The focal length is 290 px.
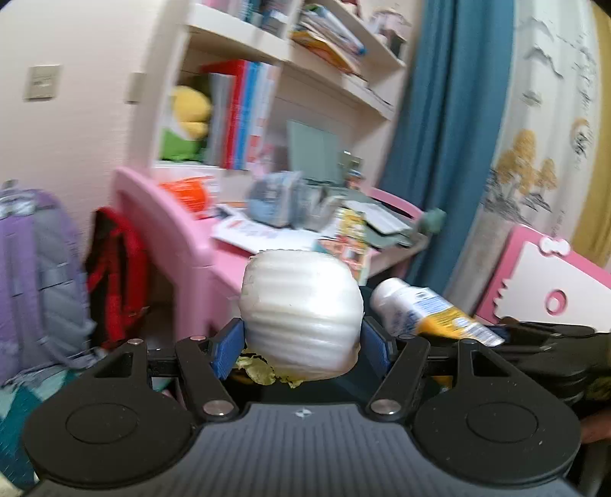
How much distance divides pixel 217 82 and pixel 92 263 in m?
0.55

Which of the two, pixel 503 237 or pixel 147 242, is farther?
pixel 503 237

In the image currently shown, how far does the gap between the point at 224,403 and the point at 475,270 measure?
1309 mm

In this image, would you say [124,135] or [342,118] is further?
[342,118]

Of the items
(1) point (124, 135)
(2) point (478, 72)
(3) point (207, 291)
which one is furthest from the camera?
(2) point (478, 72)

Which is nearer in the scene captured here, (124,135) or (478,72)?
(124,135)

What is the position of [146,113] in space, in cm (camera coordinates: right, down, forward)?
(-36.6, -33.1, 53.8)

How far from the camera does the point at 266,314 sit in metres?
0.14

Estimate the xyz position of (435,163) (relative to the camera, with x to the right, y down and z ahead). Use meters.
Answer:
(0.624, -0.436, 1.205)

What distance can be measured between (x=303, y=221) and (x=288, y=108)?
0.63m

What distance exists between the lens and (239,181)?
2.380 ft

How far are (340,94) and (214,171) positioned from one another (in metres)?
0.77

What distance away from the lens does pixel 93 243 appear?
0.60m

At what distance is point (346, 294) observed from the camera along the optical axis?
0.14 metres

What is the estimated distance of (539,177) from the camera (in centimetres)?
91.0

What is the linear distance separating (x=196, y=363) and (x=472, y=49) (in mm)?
1562

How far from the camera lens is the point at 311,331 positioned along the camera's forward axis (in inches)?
5.13

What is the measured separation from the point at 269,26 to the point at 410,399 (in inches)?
32.61

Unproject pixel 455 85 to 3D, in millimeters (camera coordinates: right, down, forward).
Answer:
(693, -776, 1003)

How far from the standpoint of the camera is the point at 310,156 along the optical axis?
1.00 meters

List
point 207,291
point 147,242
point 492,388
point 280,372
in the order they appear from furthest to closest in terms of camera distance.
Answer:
point 147,242
point 207,291
point 280,372
point 492,388

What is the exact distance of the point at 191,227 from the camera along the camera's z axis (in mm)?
390

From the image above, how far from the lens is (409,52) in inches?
43.86
